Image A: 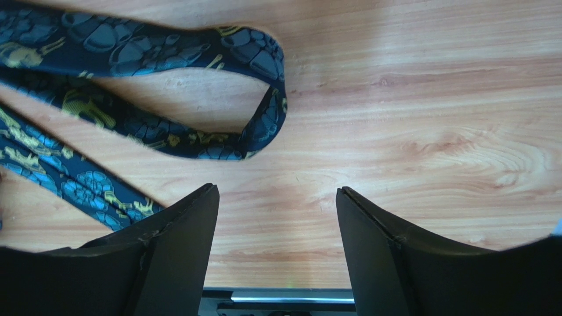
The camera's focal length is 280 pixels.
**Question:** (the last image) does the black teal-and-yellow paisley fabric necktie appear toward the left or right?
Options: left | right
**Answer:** left

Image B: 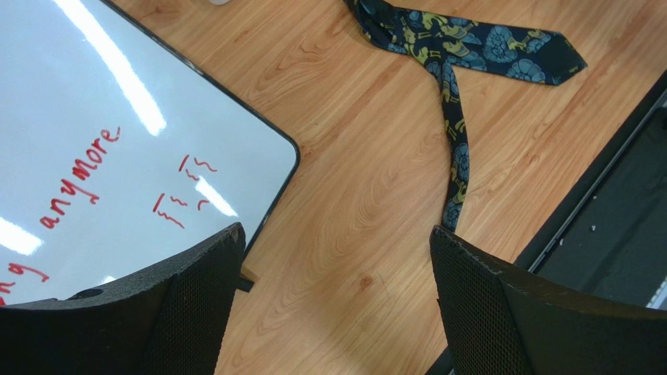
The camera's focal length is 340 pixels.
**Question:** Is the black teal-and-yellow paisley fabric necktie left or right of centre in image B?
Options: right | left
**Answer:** right

